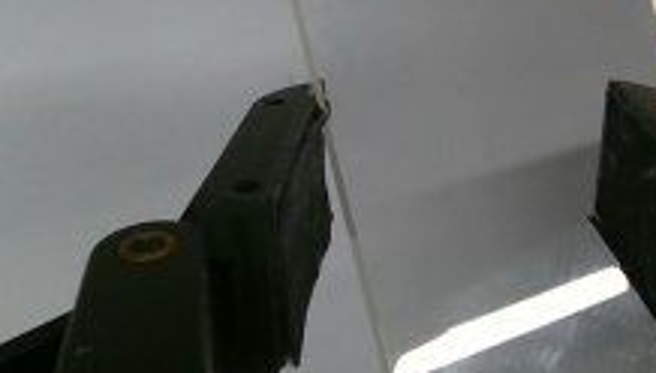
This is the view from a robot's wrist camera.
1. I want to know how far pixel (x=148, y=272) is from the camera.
7.3cm
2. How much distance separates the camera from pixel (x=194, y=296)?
6.9cm
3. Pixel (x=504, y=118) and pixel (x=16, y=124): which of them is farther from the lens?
pixel (x=504, y=118)
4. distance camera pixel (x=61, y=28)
17.4cm
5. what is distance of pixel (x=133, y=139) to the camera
17.4cm
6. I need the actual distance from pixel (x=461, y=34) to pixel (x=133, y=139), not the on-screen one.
10.4cm
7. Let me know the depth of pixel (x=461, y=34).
20.5cm
